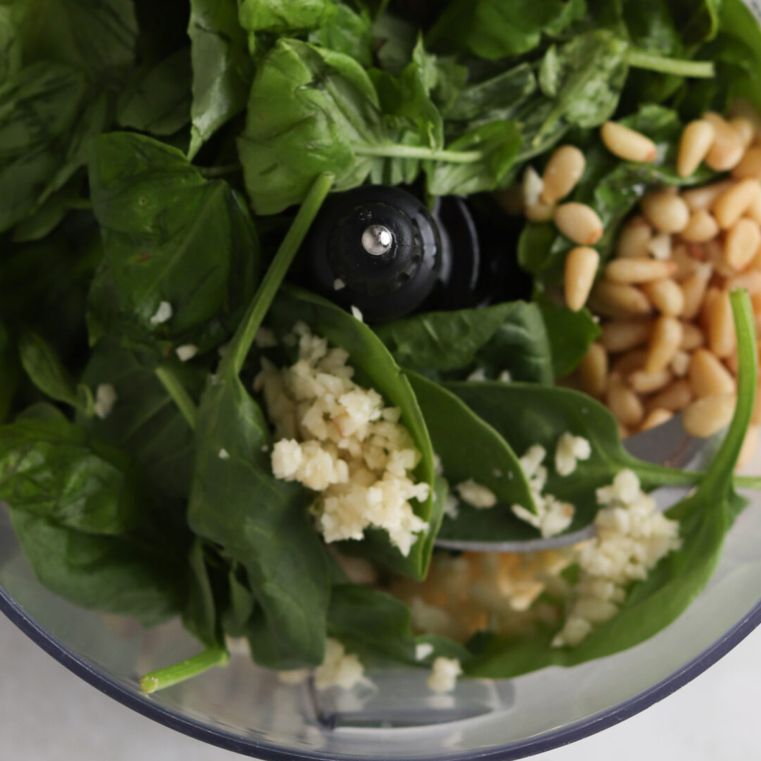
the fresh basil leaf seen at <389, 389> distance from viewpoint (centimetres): 33.2
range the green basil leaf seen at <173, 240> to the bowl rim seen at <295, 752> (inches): 3.9
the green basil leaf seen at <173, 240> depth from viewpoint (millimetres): 333
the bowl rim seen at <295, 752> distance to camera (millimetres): 353
